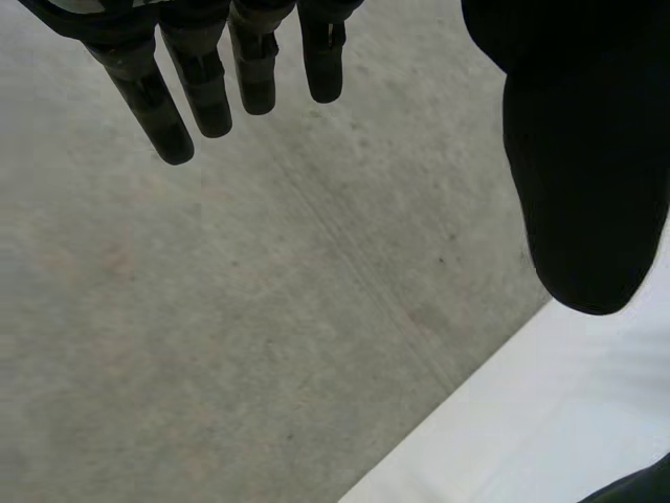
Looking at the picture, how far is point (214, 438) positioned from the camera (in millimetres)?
494

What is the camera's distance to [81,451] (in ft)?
1.518

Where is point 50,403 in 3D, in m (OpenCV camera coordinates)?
(-0.324, 0.169, 0.462)

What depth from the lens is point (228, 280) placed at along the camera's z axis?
1.716 ft

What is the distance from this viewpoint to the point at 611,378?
0.391m

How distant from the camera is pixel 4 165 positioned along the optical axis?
48.3 centimetres

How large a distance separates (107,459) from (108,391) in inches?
2.99

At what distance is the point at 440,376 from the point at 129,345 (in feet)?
1.322

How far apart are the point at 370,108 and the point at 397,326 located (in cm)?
31.6

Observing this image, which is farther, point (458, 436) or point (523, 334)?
point (523, 334)

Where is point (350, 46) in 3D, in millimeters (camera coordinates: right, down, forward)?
(21, -309, 606)

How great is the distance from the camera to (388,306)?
56.4 centimetres

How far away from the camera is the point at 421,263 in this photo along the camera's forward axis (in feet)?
1.912

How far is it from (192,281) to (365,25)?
1.484 feet

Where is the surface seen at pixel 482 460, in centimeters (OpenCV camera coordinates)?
(14.6, 20.5, 40.7)

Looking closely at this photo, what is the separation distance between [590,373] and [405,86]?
1.484ft

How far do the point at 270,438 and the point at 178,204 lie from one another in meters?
0.315

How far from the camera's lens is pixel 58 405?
0.464 meters

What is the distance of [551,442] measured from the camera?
37.0 cm
